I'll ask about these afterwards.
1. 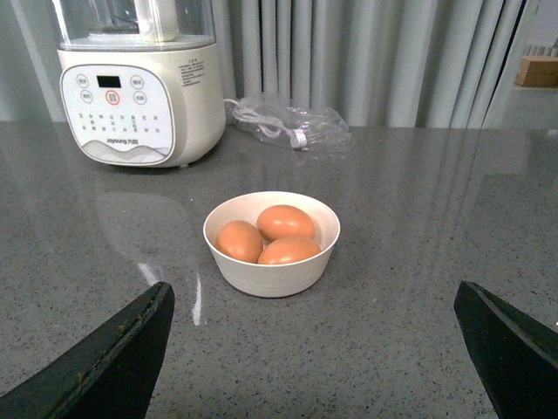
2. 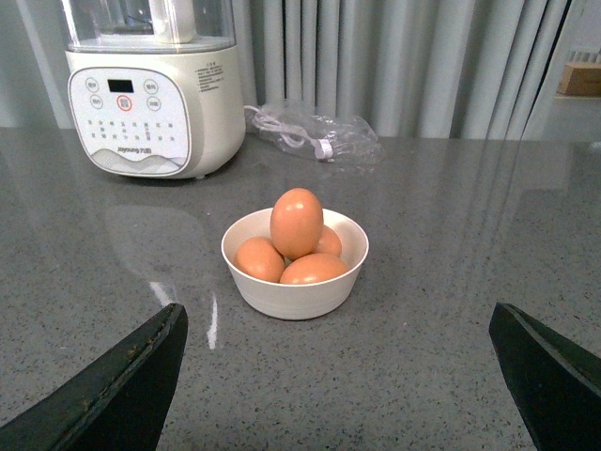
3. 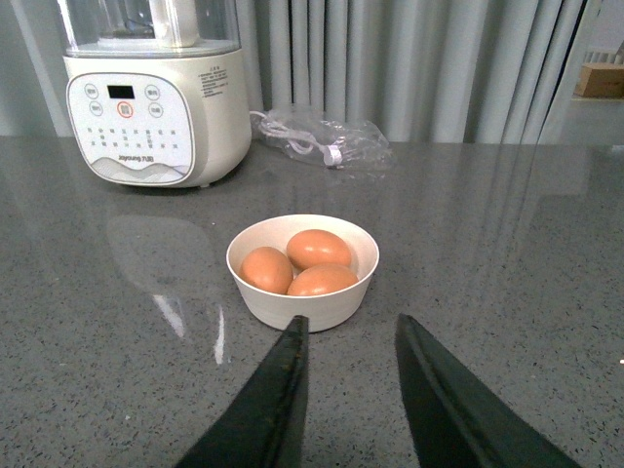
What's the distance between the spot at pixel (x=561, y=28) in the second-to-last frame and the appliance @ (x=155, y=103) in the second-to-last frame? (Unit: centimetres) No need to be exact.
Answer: The straight-line distance between the spot at pixel (x=561, y=28) in the second-to-last frame and the appliance @ (x=155, y=103) in the second-to-last frame is 64 centimetres.
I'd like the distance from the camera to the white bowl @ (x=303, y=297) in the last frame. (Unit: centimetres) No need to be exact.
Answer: The photo places the white bowl @ (x=303, y=297) in the last frame at a depth of 26 centimetres.
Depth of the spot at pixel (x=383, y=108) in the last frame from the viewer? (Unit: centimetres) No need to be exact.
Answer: The camera's distance to the spot at pixel (x=383, y=108) in the last frame comes out to 71 centimetres.
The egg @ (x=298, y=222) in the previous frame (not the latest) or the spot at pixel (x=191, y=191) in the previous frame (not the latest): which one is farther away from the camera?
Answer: Of the egg @ (x=298, y=222) in the previous frame (not the latest) and the spot at pixel (x=191, y=191) in the previous frame (not the latest), the one sitting further away is the spot at pixel (x=191, y=191) in the previous frame (not the latest).
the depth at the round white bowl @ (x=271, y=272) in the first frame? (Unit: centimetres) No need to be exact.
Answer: From the lens, the round white bowl @ (x=271, y=272) in the first frame is about 26 centimetres away.
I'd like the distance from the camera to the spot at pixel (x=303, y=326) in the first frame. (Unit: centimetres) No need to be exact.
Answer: The distance between the lens and the spot at pixel (x=303, y=326) in the first frame is 27 centimetres.
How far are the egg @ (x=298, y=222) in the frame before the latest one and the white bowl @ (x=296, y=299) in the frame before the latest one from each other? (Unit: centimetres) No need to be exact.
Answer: The distance separating the egg @ (x=298, y=222) in the frame before the latest one and the white bowl @ (x=296, y=299) in the frame before the latest one is roughly 6 centimetres.
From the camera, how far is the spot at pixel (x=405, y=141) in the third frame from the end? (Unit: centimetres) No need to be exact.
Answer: The spot at pixel (x=405, y=141) in the third frame from the end is at a depth of 64 centimetres.
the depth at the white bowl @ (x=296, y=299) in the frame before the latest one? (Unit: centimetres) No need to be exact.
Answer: From the lens, the white bowl @ (x=296, y=299) in the frame before the latest one is about 27 centimetres away.
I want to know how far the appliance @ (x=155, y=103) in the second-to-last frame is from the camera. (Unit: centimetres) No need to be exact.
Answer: The scene depth at the appliance @ (x=155, y=103) in the second-to-last frame is 44 centimetres.
